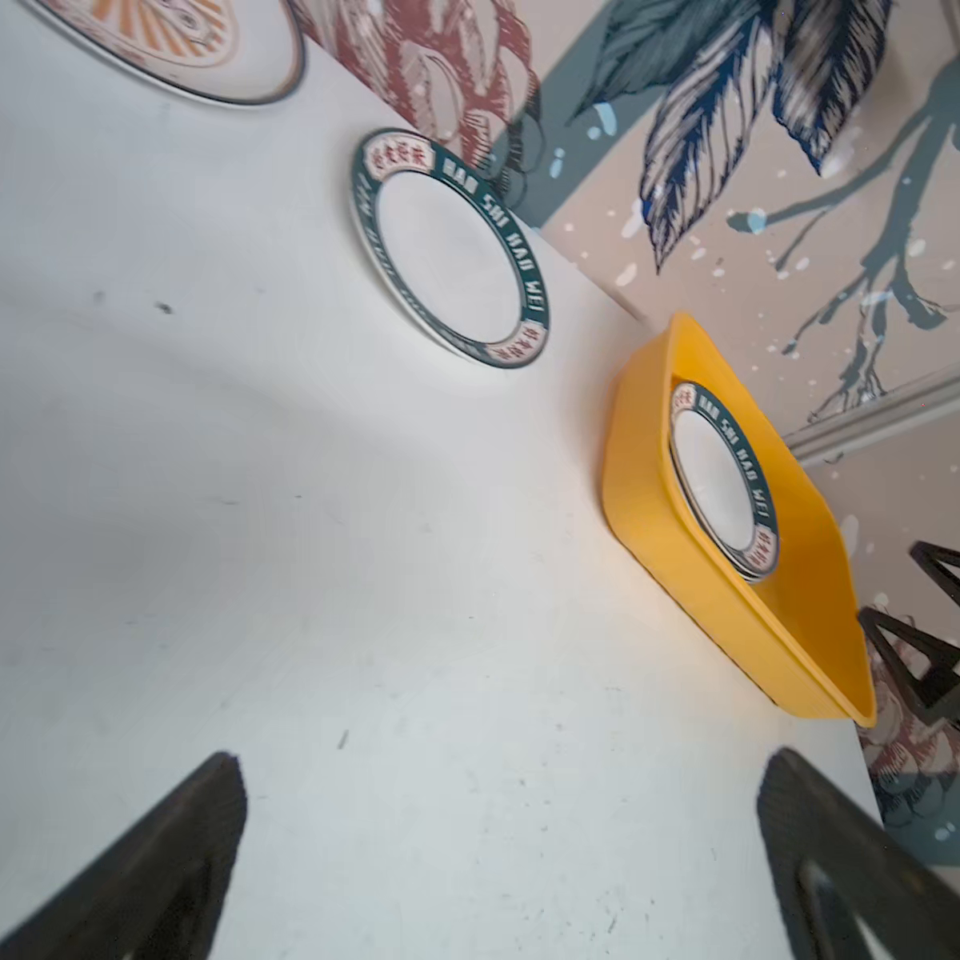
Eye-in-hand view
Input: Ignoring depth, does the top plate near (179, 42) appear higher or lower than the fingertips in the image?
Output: higher
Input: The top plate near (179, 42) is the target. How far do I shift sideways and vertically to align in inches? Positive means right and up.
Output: -6.5, 5.9
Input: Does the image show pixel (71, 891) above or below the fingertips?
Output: below
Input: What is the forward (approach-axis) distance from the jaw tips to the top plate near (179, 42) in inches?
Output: 11.5
